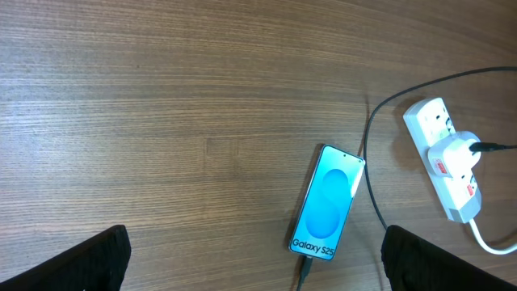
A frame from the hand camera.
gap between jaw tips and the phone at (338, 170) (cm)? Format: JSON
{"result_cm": 27.6}
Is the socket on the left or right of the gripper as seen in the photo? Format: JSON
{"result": "right"}
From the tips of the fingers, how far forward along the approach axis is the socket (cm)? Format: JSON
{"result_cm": 28.2}
